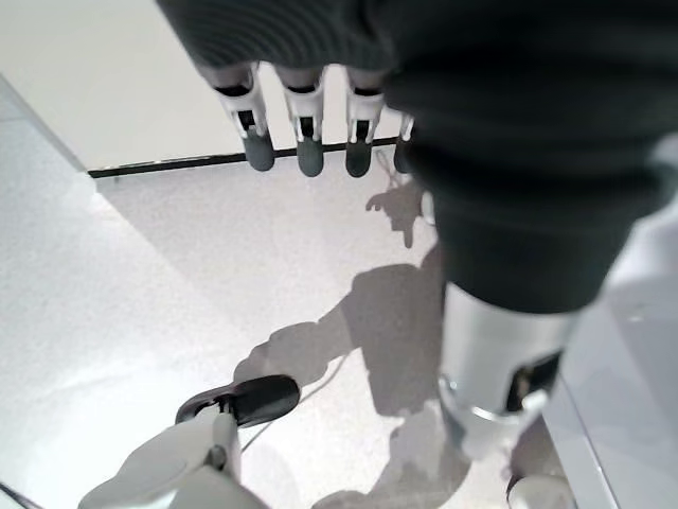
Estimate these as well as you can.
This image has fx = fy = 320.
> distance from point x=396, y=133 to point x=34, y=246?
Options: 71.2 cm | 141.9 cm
71.2 cm
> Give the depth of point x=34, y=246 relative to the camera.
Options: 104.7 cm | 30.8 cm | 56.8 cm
56.8 cm
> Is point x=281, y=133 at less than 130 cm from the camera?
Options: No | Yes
Yes
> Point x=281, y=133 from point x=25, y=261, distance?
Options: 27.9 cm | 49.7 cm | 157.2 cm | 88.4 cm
49.7 cm
